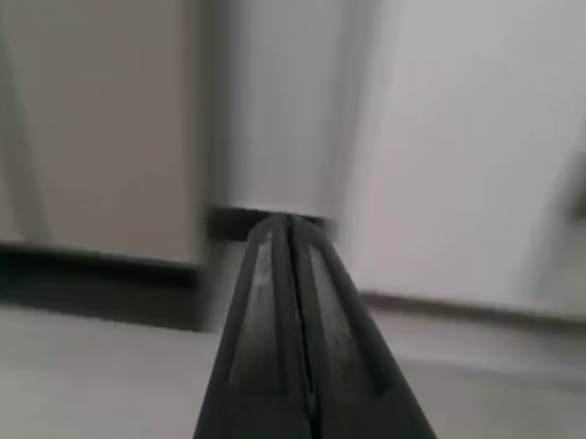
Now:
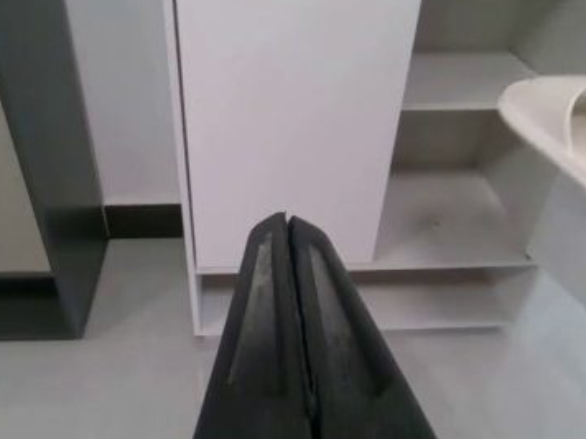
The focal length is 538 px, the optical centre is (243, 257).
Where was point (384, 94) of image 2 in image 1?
[576, 141]
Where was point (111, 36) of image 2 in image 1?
[282, 50]
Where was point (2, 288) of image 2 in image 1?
[141, 274]
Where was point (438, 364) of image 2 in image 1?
[570, 417]
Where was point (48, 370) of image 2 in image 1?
[181, 359]
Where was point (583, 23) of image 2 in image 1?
out of view
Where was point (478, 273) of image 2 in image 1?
out of view
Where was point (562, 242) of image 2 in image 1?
out of view
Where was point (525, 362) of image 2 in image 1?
out of view
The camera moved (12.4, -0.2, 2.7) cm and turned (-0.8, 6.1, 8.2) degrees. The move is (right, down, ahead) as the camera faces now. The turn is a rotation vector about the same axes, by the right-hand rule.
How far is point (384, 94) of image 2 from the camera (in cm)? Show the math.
In image 1: (576, 141)
Lens distortion: small
With the camera's turn undone = (576, 141) rotated by (0.8, -6.1, -8.2) degrees = (484, 100)
Parallax in x = 484 − 384 = 100 px
Pixels from centre = 484 − 243 = 241 px
Depth = (focal length × move right − pixels from centre × move ahead) ÷ parallax = (538 × 12.4 − 241 × 2.7) ÷ 100 = (6671.2 − 650.7) ÷ 100 = 6020.5 ÷ 100 = 60.2 cm
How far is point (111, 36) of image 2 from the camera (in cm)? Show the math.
In image 1: (282, 50)
Lens distortion: small
With the camera's turn undone = (282, 50) rotated by (0.8, -6.1, -8.2) degrees = (194, 42)
Parallax in x = 194 − 111 = 83 px
Pixels from centre = 194 − 243 = -49 px
Depth = (focal length × move right − pixels from centre × move ahead) ÷ parallax = (538 × 12.4 − (-49) × 2.7) ÷ 83 = (6671.2 − (-132.3)) ÷ 83 = 6803.5 ÷ 83 = 82.0 cm
